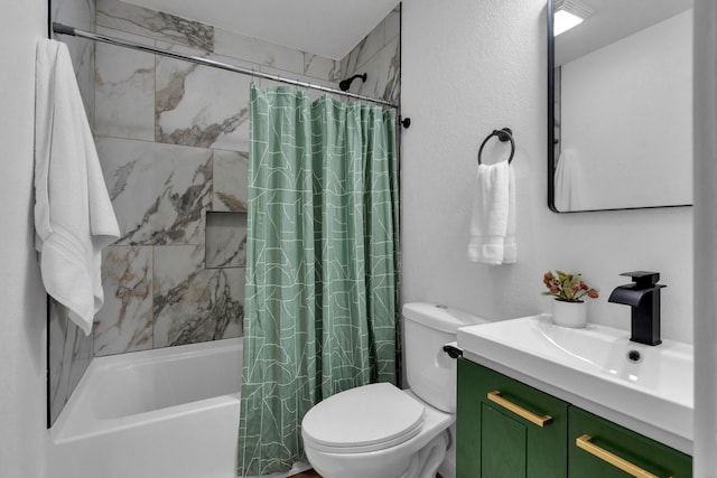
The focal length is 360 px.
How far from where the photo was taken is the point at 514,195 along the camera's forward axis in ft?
4.62

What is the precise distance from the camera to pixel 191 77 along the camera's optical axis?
234 cm

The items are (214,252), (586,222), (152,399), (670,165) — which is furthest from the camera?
(214,252)

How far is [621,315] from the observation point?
3.61 feet

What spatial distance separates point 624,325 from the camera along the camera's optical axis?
3.59 feet

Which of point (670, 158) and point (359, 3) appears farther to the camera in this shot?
point (359, 3)

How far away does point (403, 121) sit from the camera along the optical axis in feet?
6.73

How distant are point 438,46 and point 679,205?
1.29 meters

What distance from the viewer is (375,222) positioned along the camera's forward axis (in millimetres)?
1984

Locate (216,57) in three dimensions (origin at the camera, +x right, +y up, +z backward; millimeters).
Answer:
(-953, 1221, -2430)

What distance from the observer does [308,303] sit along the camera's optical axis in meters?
1.79

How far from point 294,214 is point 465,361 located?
3.41 ft

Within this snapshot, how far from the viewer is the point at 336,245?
1.90 metres

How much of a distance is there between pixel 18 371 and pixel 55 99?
0.86m

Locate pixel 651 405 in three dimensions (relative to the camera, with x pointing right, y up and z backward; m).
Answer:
(0.55, -0.31, -0.68)

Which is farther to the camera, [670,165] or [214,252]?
[214,252]

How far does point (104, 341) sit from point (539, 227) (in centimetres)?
237

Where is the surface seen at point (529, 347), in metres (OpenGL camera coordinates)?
(0.46, -0.29, -0.97)

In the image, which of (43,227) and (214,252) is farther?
(214,252)

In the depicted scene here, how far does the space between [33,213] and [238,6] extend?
66.7 inches

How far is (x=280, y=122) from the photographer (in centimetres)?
176

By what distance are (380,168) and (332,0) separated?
3.39 ft

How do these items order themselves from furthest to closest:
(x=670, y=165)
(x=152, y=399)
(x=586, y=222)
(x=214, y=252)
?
1. (x=214, y=252)
2. (x=152, y=399)
3. (x=586, y=222)
4. (x=670, y=165)
